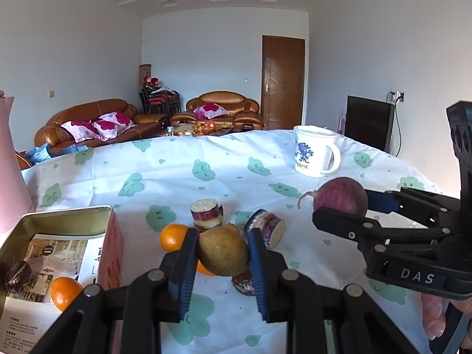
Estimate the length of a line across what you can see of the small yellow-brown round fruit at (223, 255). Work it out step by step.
True size: about 2.6 cm
Opposite edges: (223, 226), (223, 276)
Apparent size = 276 - 226 = 50 px
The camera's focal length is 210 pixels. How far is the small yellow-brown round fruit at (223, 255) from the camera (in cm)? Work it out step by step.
Depth = focal length * true size / apparent size = 210 * 2.6 / 50 = 10.9 cm
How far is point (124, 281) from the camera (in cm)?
18.6
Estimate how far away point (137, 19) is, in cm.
339.7
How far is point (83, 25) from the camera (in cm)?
207.9
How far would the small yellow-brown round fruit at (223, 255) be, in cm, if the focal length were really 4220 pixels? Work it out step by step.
Depth = focal length * true size / apparent size = 4220 * 2.6 / 50 = 219.4 cm
